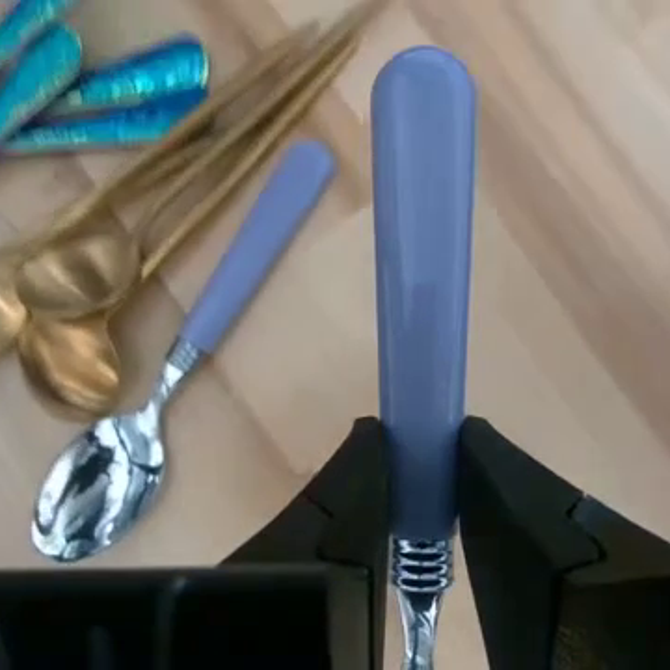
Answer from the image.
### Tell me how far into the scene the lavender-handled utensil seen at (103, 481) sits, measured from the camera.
The depth is 7.8 in.

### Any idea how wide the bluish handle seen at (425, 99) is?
Close to 0.6 in.

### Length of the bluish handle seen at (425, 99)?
Somewhere around 3.1 in.

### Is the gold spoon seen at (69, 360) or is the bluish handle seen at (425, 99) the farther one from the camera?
The gold spoon sits farther back.

